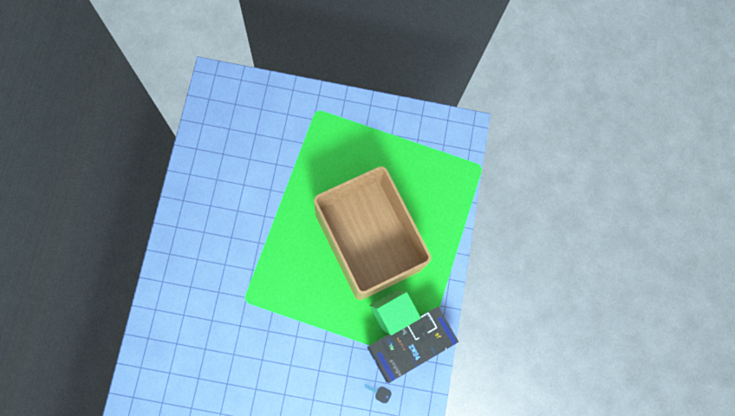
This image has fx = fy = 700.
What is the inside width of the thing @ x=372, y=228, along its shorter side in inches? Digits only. 4.6
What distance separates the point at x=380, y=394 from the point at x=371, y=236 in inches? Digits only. 10.1
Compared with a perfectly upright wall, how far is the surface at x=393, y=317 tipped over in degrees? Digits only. 79
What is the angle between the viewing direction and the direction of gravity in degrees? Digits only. 14
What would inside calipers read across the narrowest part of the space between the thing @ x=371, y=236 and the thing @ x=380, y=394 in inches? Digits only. 5.3
